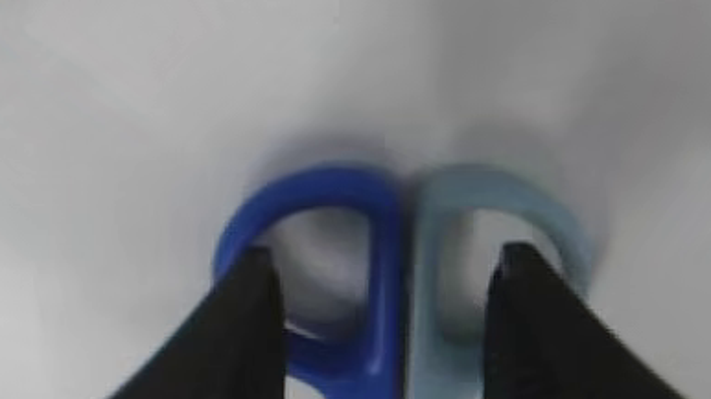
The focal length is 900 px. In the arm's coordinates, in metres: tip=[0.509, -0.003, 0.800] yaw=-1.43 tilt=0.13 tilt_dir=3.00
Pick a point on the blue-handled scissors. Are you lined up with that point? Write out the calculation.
Blue-handled scissors: at (389, 304)
Where the gripper would land: (380, 257)
Offset right in the picture ~ 0.001 m
Offset up in the picture ~ -0.007 m
Picture right, in the arm's axes = (cos(yaw), sin(yaw)) = (cos(-1.43), sin(-1.43)) = (0.140, -0.990)
Picture up, in the arm's axes = (-sin(yaw), cos(yaw)) = (0.990, 0.140)
Move = offset right * picture right + offset up * picture up = 0.001 * (0.140, -0.990) + (-0.007) * (0.990, 0.140) = (-0.007, -0.002) m
Target = tip + move = (0.509, -0.003) + (-0.007, -0.002) = (0.502, -0.005) m
Length of the move = sqrt((-0.007)**2 + (-0.002)**2) = 0.007 m
Lined up (within 0.02 m)? 0.007 < 0.02, so yes
